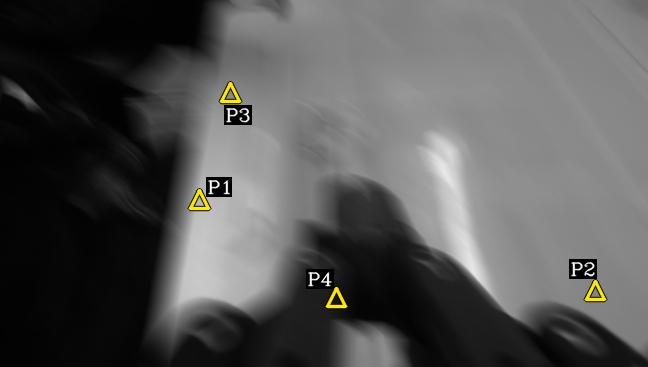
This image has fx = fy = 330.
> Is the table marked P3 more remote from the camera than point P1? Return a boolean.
True
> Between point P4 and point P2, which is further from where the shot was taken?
Point P2.
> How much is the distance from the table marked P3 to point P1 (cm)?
Approx. 15.4 cm.
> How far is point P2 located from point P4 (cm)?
Approx. 19.1 cm.
